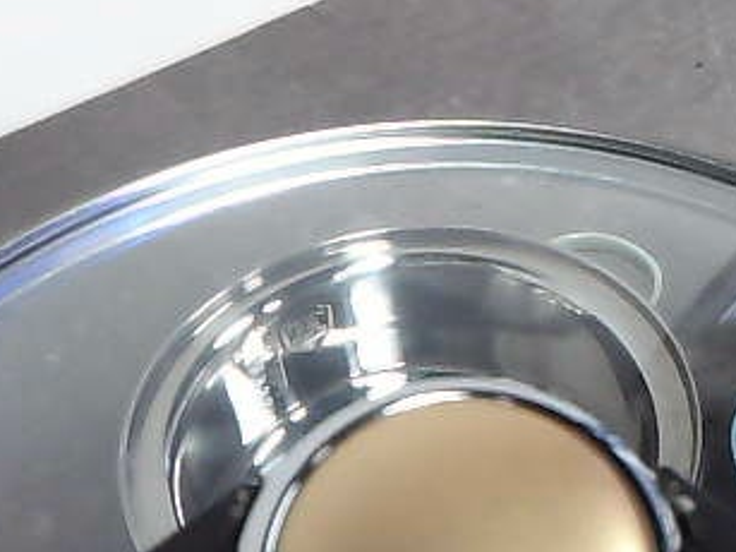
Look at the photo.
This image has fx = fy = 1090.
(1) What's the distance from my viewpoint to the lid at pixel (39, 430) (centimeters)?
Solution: About 18.3cm from the camera.
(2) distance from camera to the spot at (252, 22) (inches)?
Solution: 37.8in or so.
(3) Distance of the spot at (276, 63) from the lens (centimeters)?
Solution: 91.2cm, roughly.
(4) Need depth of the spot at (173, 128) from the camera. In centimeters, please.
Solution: Around 85.9cm.
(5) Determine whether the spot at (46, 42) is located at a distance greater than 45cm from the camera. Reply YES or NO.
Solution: YES
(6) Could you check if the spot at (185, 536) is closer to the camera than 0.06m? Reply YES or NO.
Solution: NO
